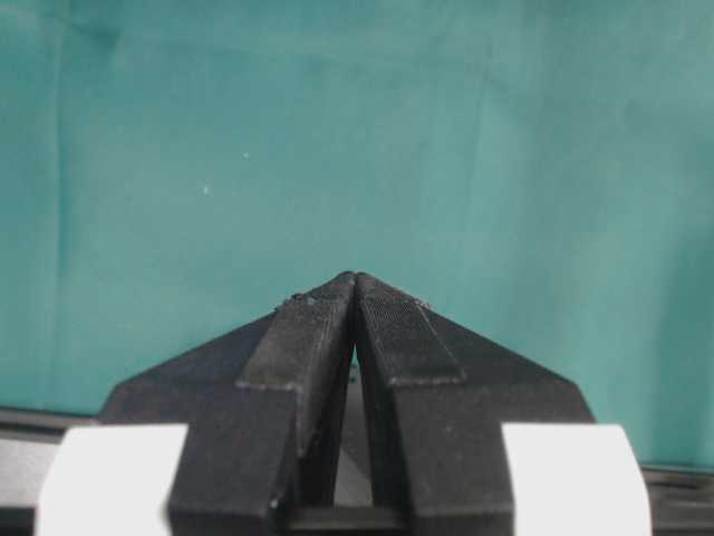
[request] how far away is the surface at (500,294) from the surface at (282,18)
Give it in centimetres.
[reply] 16.4 cm
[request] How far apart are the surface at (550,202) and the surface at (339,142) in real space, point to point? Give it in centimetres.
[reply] 10.4 cm
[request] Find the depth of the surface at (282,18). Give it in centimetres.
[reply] 32.5 cm
